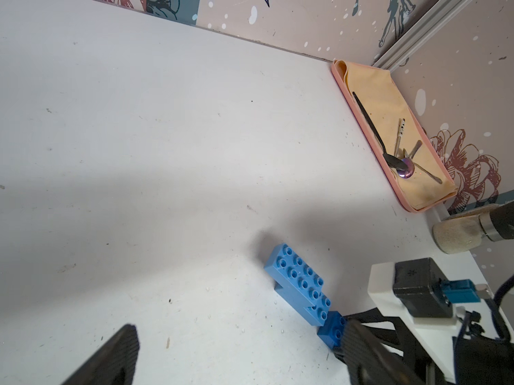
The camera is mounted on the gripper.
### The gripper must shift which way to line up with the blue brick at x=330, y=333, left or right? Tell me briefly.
Right for the blue brick at x=330, y=333.

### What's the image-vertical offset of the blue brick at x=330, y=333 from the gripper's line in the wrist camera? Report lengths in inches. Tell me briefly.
Roughly 6.2 in down.

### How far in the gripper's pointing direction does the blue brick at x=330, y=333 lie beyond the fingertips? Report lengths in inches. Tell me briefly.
About 4.3 in.

